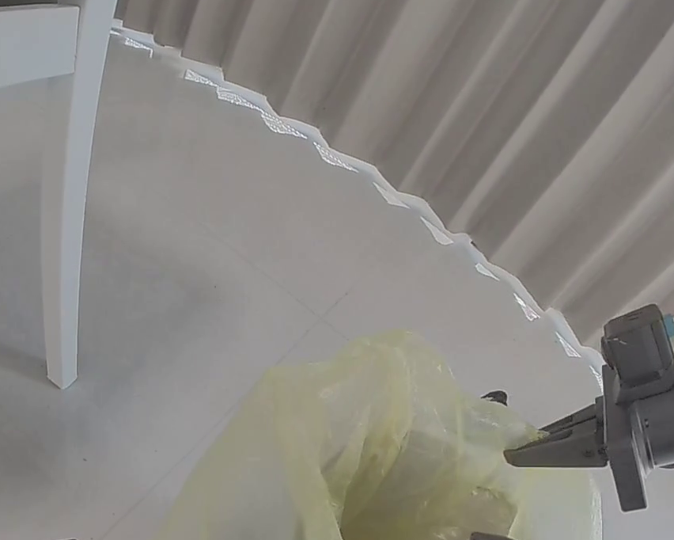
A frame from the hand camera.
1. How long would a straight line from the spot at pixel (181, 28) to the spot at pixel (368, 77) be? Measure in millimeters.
767 millimeters
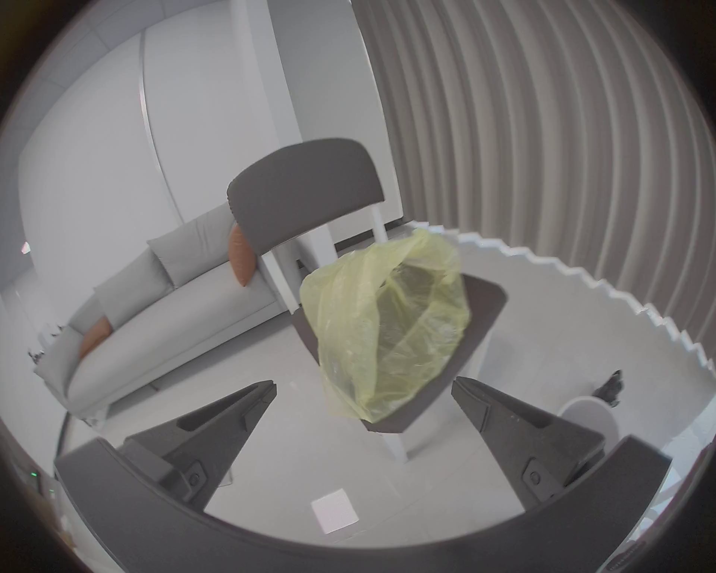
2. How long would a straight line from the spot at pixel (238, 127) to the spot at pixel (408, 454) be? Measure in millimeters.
2135 millimeters
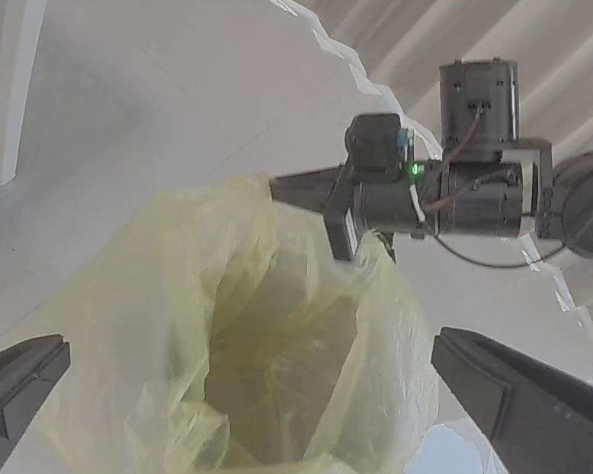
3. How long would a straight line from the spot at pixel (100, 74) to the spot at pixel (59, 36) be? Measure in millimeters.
116 millimeters
